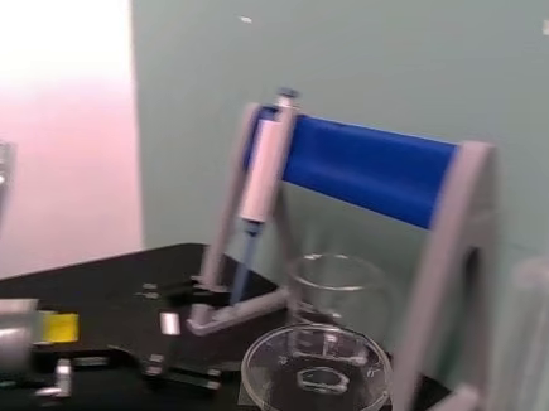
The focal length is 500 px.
How long would a straight line from the point at column 386, row 222 to the point at column 165, row 303 be in cm?
Answer:
Approximately 27.2 cm.
How far from the camera would you say the point at column 364, row 20 is in cm?
Answer:
Approximately 53.6 cm.
What is the direct line distance between the point at column 14, row 23 and the point at column 375, row 82 in cm?
Answer:
Approximately 68.9 cm.
Tell me how far into the scene the point at column 386, row 222 sits, measured from the camera. Give it in cm.
Answer:
Approximately 55.2 cm.
What is the distance between the camera and the point at column 153, row 150 in cm?
Answer:
Approximately 101.6 cm.
What depth would a depth sensor at the camera report for the point at column 375, row 82 in cm?
Answer:
Approximately 53.6 cm.
